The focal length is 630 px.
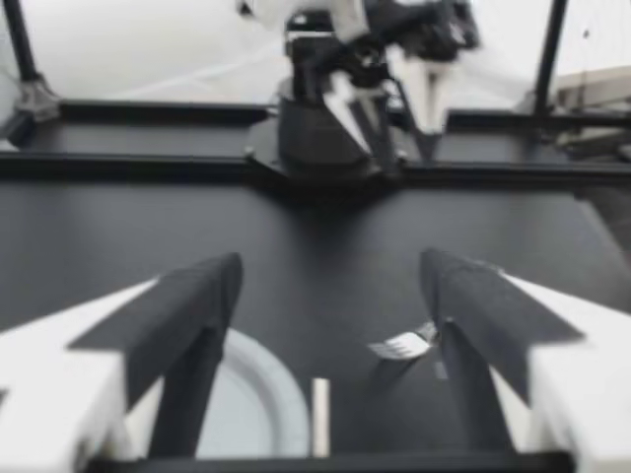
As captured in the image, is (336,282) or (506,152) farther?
(506,152)

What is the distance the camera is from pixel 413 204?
743mm

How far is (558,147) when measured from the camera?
87.9cm

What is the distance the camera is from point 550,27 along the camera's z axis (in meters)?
0.86

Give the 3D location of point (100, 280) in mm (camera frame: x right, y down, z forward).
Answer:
(-230, 46, 616)

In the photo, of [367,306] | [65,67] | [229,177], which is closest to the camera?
[367,306]

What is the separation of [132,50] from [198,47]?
4.21 inches

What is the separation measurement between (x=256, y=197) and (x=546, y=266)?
1.105 ft

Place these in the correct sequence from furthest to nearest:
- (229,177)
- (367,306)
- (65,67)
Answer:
(65,67) > (229,177) > (367,306)

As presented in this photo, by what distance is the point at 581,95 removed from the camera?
106.5 centimetres

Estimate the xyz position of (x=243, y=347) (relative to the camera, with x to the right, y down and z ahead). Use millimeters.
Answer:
(-76, 95, 523)

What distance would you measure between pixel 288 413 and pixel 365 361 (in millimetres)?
91

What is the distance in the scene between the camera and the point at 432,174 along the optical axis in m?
0.80

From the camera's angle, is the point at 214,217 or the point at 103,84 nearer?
the point at 214,217

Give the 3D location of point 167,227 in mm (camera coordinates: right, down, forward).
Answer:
(-186, -7, 696)

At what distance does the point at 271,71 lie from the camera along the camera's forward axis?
1087 mm

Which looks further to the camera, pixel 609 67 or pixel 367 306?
pixel 609 67

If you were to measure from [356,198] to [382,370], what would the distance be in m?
0.28

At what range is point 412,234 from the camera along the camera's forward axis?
0.69 meters

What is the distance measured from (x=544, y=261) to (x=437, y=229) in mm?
119

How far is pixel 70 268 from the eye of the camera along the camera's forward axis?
632mm

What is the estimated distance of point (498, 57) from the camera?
101.0 centimetres

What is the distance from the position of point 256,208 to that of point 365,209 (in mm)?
126
